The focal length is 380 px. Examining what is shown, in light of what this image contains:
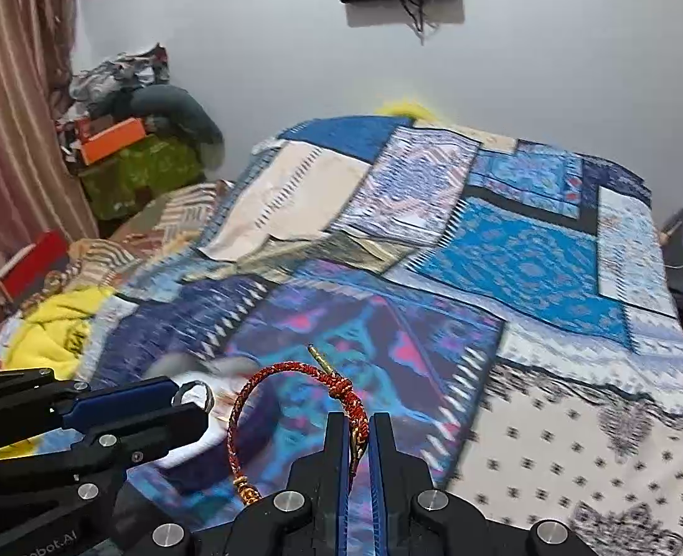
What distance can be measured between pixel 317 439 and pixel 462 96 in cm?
128.8

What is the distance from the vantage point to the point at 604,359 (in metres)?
0.25

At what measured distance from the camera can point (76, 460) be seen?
0.315 ft

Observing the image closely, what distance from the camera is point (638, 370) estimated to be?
23.0 centimetres

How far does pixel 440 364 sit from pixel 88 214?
1855mm

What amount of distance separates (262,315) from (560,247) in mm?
409

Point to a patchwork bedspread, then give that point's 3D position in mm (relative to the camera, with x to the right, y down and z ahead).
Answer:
[525,248], at (248, -46, 483)

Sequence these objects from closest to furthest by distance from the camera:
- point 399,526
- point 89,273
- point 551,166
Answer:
point 399,526, point 551,166, point 89,273

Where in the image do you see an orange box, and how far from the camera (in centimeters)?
(111, 139), 126.2 centimeters

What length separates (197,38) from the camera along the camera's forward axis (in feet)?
4.49

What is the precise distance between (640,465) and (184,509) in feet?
0.94

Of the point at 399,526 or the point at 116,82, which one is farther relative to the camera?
the point at 116,82

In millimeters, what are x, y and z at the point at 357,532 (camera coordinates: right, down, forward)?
(9, 141, 181)

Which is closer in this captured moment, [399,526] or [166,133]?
[399,526]

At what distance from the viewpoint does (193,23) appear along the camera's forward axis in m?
1.33

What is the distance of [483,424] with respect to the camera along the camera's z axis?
0.691ft

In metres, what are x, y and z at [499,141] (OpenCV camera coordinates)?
(0.294, -0.267, 0.656)

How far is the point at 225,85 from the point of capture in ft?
4.83

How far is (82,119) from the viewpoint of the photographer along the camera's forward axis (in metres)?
1.30
